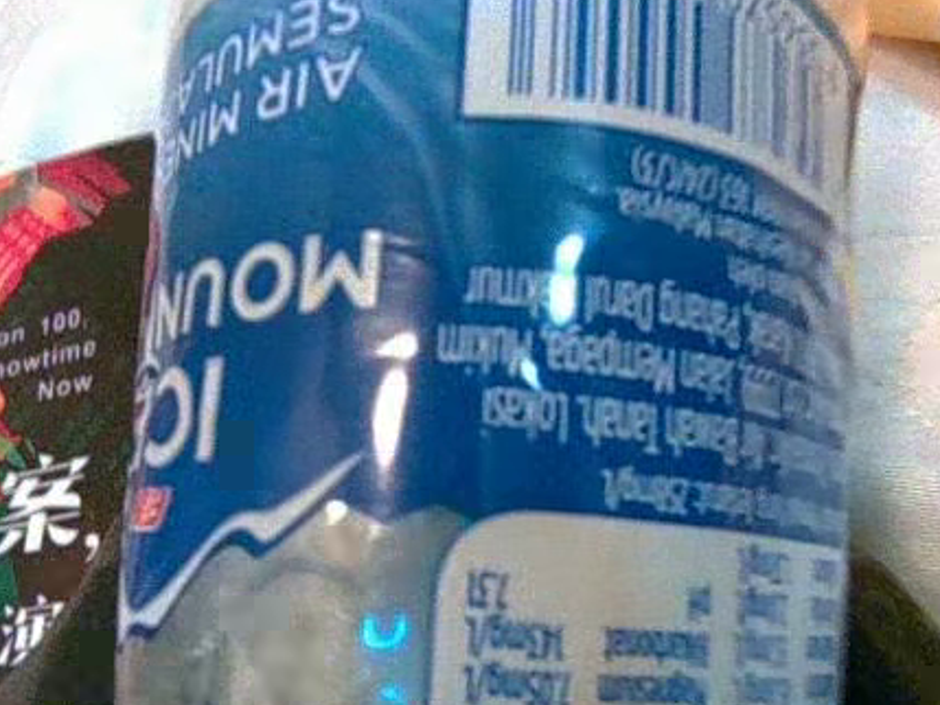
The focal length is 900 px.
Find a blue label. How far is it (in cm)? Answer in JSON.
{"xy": [505, 187], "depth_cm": 6.0}
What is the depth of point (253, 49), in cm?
6.8
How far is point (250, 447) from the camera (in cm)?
6.3
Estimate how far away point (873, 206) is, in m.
0.101
